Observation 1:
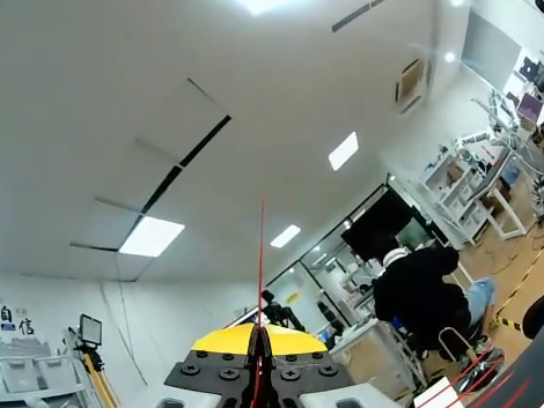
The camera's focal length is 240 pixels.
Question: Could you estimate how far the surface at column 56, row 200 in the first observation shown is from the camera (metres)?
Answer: About 1.31 metres

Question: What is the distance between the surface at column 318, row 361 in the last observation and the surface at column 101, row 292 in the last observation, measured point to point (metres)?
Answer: About 3.05 metres

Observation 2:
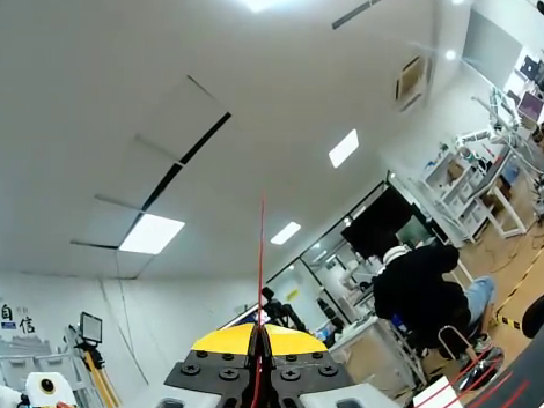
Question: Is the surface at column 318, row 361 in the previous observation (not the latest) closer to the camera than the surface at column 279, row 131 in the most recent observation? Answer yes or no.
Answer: Yes

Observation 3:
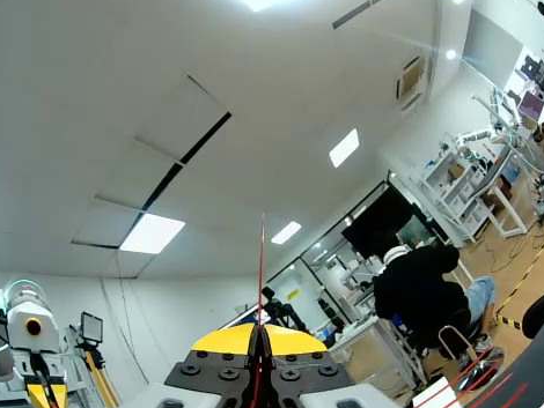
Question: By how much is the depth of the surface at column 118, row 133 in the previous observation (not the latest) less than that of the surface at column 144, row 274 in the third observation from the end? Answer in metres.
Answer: 1.45 metres

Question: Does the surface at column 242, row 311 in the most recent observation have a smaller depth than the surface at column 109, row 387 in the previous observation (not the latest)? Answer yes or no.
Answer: No

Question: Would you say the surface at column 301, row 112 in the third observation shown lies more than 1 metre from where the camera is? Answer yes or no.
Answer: Yes

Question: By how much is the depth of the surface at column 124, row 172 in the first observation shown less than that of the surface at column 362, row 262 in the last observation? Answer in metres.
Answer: 1.17 metres

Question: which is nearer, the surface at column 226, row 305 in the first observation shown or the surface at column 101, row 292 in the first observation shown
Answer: The surface at column 101, row 292 in the first observation shown

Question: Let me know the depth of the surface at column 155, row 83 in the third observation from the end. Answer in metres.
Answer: About 1.31 metres

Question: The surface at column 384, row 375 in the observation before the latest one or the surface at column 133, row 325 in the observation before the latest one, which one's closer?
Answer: The surface at column 384, row 375 in the observation before the latest one

